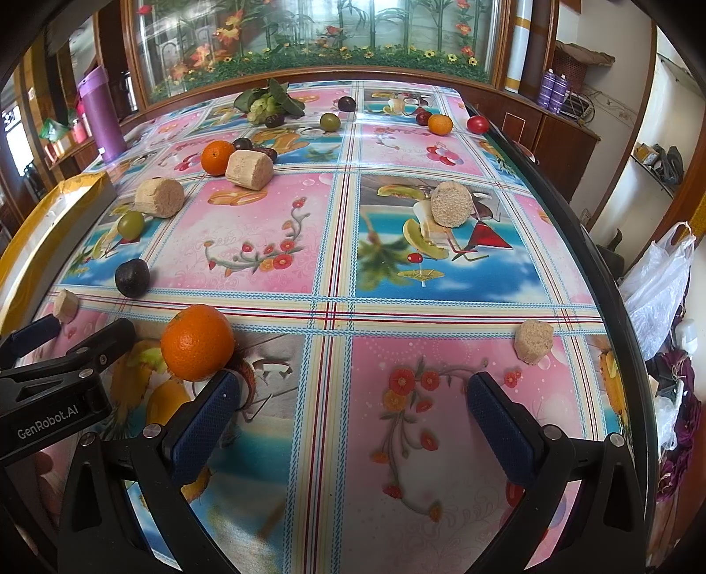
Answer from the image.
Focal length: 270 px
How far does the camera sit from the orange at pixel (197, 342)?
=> 9 cm
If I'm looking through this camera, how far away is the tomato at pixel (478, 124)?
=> 30 cm
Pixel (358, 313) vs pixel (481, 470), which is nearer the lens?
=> Pixel (481, 470)
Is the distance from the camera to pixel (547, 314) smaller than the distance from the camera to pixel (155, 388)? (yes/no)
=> No
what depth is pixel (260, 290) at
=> 14 cm
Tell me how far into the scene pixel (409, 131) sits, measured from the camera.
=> 29 cm
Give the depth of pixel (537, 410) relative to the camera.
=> 10 cm
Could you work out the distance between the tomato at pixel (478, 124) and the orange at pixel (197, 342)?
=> 40 cm
